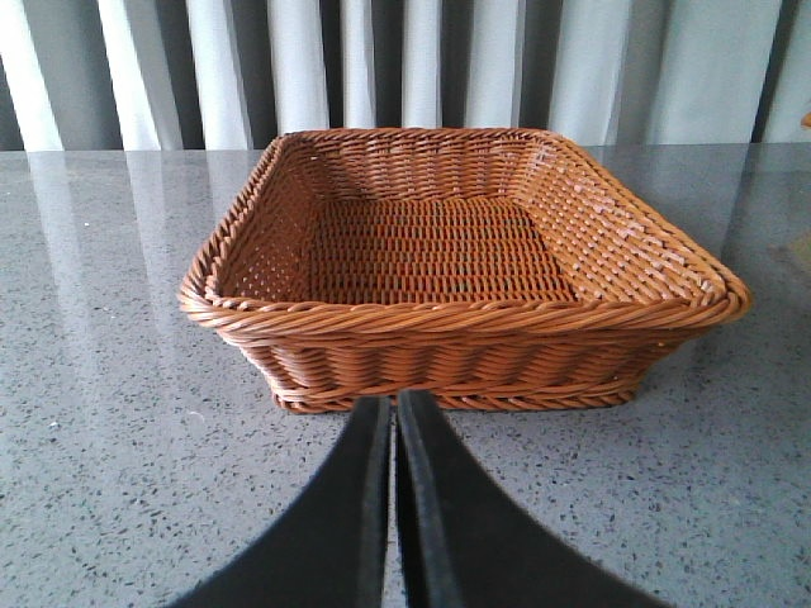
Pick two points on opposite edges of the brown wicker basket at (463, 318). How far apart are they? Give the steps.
True size ≈ 24.4 cm
Opposite edges: (187, 272), (722, 266)
Size in pixels = √((722 − 187)² + (272 − 266)²) = 535 px
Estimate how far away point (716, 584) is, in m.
0.215
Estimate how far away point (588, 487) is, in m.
0.254
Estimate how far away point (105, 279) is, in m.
0.428
